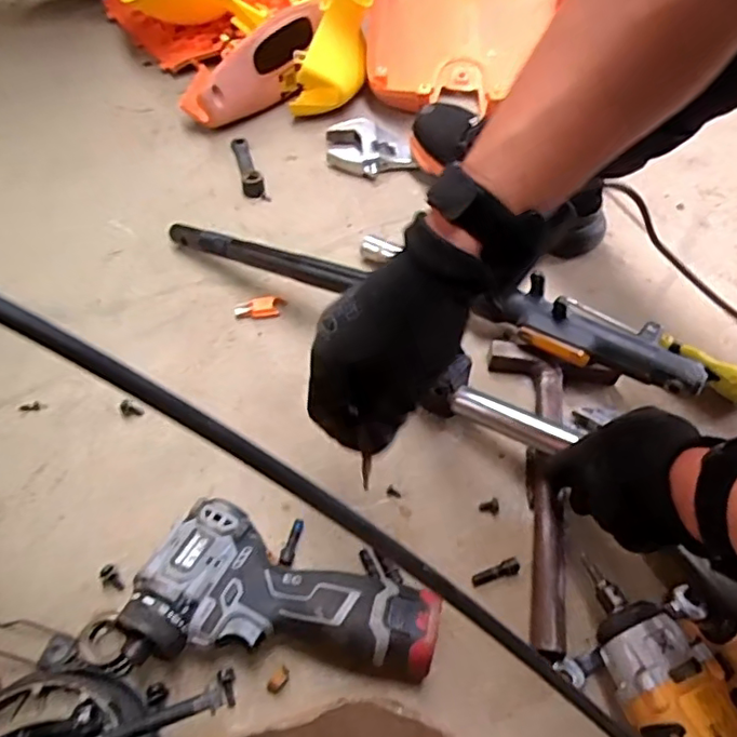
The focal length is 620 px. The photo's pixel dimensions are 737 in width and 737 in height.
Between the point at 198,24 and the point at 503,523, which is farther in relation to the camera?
the point at 198,24

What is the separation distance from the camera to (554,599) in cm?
44.0

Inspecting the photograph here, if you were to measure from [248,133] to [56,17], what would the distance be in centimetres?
52.6

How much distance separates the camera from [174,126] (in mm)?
860

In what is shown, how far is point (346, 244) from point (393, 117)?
0.855 feet

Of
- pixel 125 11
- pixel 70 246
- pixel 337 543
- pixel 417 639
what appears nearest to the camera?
pixel 417 639

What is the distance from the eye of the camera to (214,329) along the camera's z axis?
0.625 metres

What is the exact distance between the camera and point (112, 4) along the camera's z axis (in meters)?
1.038

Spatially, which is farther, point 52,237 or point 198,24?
point 198,24

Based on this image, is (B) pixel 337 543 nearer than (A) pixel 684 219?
Yes

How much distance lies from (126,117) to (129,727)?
2.608 ft

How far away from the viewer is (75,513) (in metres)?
0.502

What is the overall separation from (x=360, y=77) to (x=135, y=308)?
479 mm

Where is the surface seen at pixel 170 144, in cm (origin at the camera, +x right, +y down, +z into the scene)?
(-26.9, -30.5, 84.2)

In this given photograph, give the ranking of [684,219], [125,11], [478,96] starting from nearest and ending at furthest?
[684,219] → [478,96] → [125,11]

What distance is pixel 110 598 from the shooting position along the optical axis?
45.3 cm

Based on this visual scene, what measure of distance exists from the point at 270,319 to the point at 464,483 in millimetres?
260

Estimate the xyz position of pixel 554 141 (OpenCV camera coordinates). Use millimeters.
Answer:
(86, -105, 285)

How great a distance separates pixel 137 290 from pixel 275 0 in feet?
2.555

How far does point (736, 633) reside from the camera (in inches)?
16.03

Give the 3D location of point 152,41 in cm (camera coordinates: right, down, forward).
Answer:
(-34.8, -52.8, 100.1)

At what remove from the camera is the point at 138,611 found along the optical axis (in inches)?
15.47

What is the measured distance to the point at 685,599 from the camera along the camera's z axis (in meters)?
0.461
